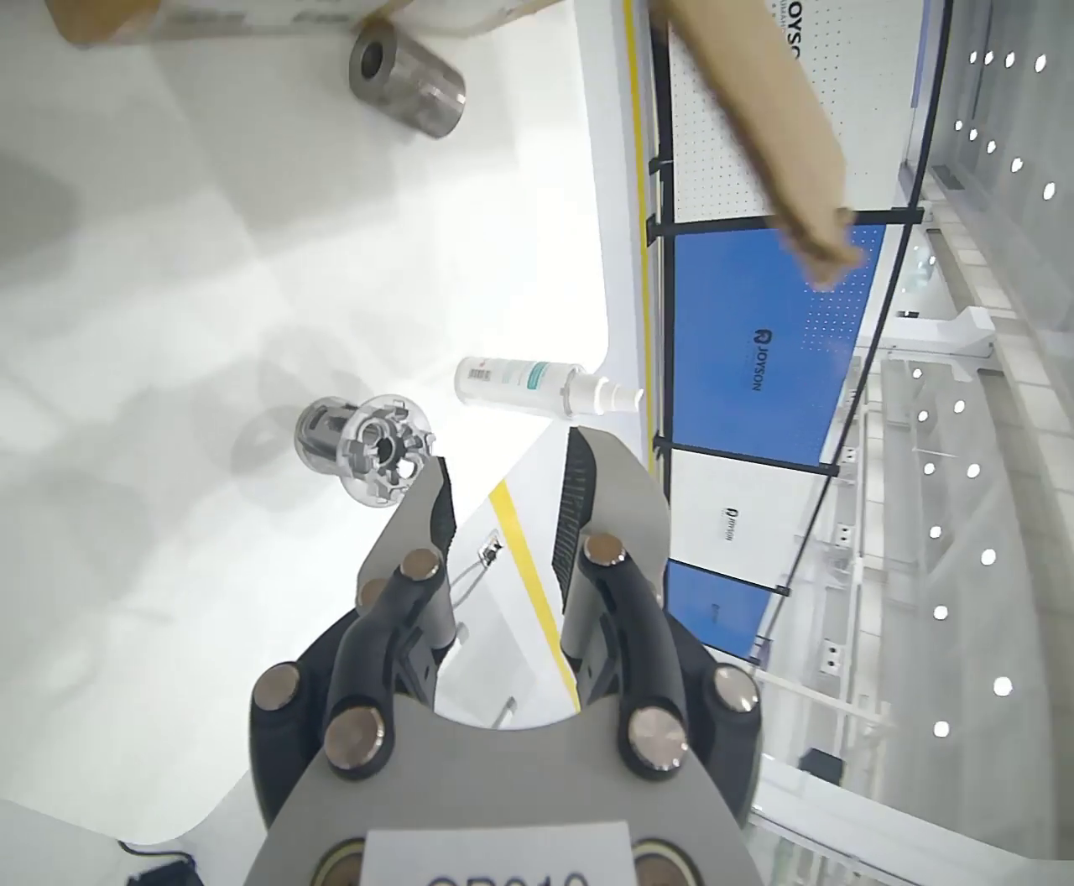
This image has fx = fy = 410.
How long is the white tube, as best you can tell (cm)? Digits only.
13.6
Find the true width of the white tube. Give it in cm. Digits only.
3.5
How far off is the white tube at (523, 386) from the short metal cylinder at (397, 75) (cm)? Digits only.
18.5
